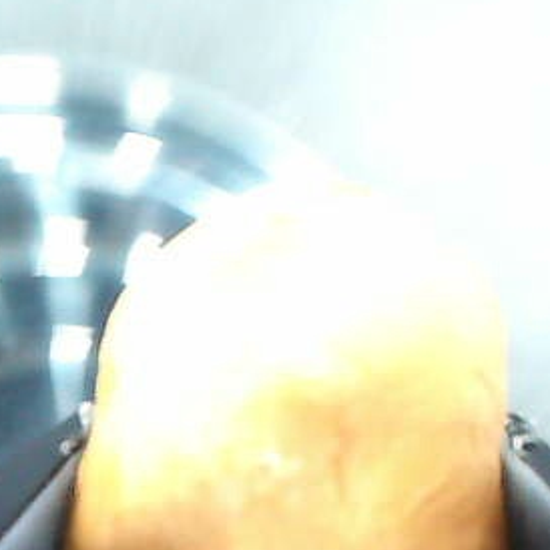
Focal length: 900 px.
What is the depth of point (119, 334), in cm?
11.3
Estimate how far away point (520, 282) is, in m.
0.40
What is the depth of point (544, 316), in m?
0.40
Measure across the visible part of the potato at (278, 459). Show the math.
True size ≈ 5.1 cm
Endpoints: (83, 459), (502, 459)
Size in pixels = 502 − 83 = 419 px
